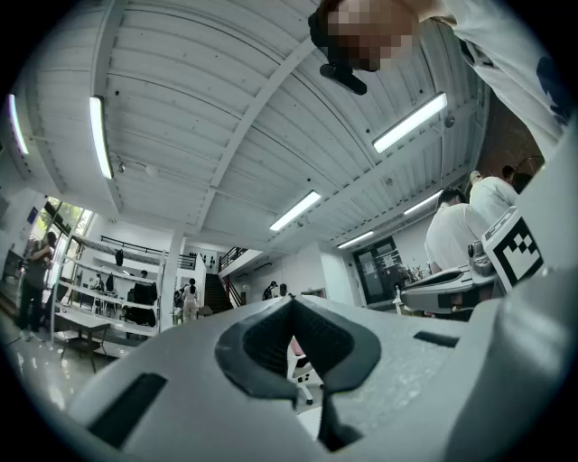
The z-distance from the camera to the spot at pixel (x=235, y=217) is 9.3 feet.
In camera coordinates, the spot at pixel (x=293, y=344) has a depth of 4.0 feet.
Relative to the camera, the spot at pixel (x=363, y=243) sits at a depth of 17.1 feet.
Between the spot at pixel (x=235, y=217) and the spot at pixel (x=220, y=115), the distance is 6.6 feet.
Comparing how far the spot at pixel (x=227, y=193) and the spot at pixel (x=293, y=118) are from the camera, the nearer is the spot at pixel (x=293, y=118).
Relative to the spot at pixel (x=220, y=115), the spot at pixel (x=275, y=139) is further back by 1.3 feet.
